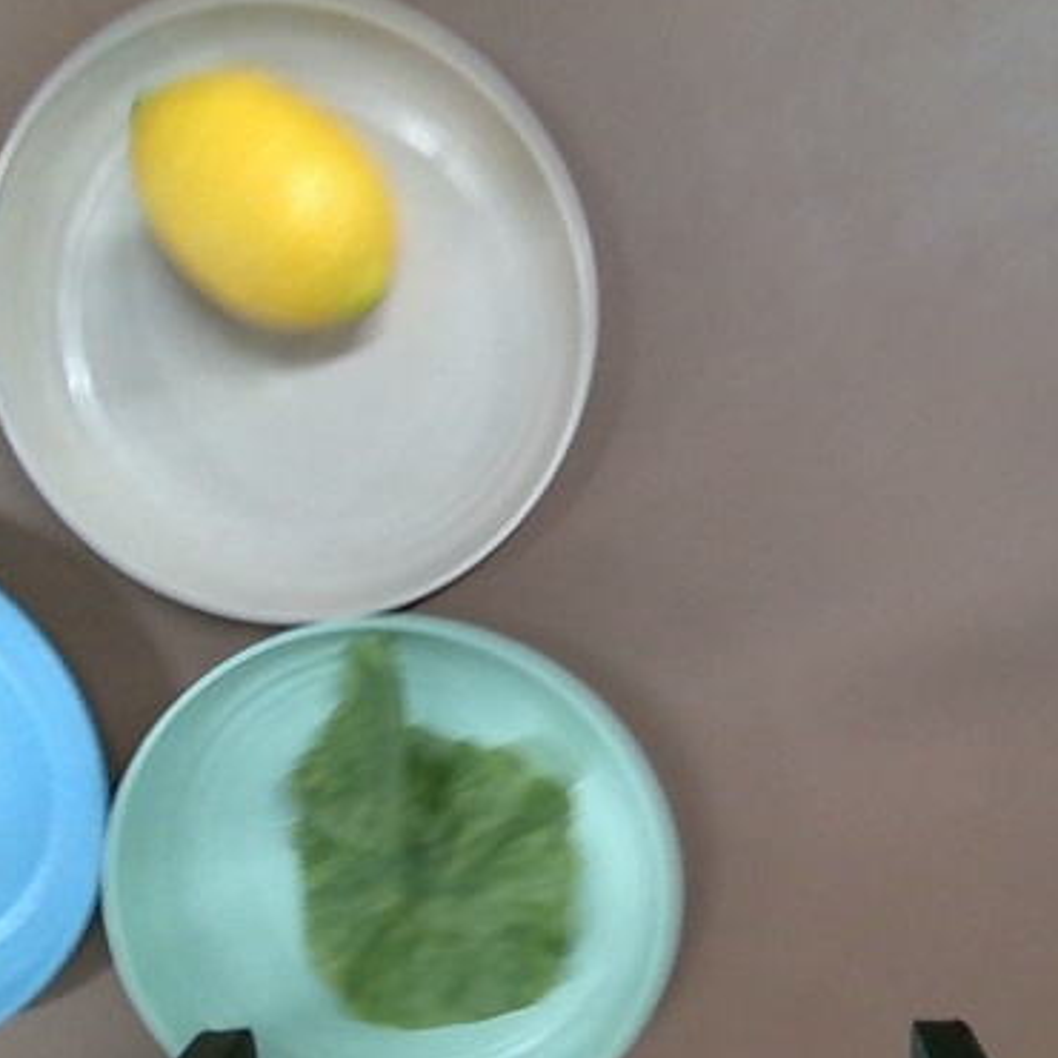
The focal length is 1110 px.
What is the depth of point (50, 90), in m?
0.333
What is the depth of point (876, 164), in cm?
37.3
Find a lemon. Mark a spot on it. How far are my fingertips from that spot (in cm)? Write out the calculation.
Where the fingertips would meet: at (591, 1039), depth ≈ 16.4 cm
Lemon: at (261, 187), depth ≈ 31.8 cm
Forward = object depth − fingertip depth = 31.8 − 16.4 = 15.4 cm
Right of the fingertips ≈ -10.6 cm
Down from the fingertips ≈ -19.0 cm
Distance = √(forward² + right² + down²) = √(15.4² + (-10.6)² + (-19.0)²) = 26.7 cm
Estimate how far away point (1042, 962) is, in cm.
42.0
